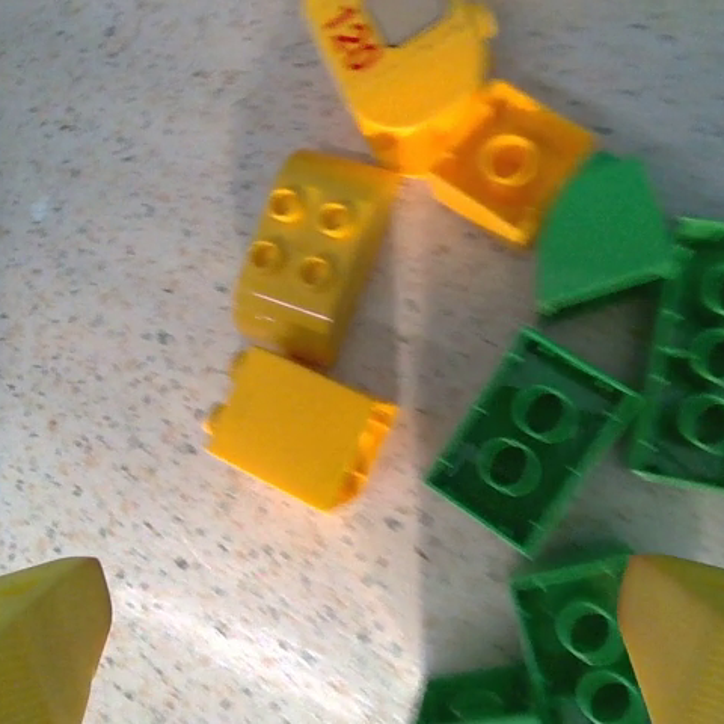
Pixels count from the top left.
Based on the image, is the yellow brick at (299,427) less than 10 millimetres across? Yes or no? No
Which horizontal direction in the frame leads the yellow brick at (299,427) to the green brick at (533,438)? right
